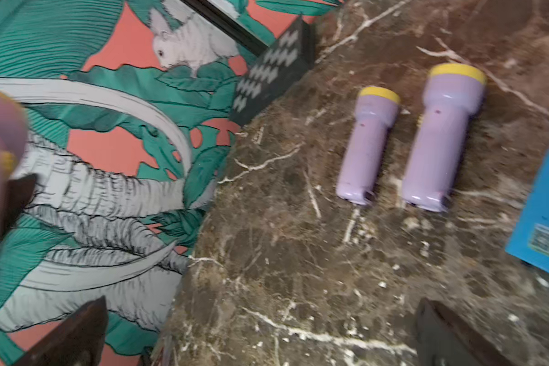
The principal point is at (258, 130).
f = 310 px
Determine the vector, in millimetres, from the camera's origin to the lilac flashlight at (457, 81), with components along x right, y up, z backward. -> (172, 46, -267)
